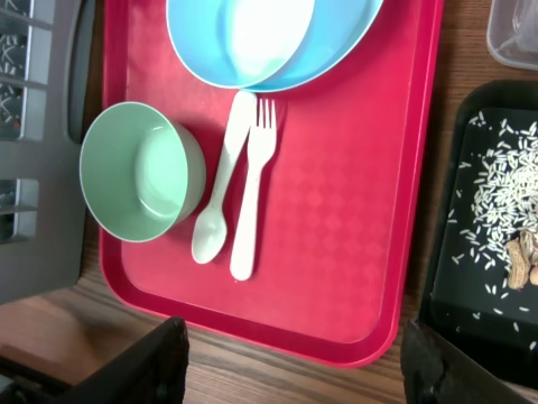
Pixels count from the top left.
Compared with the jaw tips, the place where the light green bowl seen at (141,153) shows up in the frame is higher.
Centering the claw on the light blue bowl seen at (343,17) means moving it 36mm to the right and 84mm up.
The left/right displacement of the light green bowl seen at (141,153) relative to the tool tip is 151mm to the left.
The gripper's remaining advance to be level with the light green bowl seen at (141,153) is 271mm.
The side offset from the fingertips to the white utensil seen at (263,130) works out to 26mm to the left.
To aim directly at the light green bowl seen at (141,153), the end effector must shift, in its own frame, down.
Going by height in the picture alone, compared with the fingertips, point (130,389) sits lower.
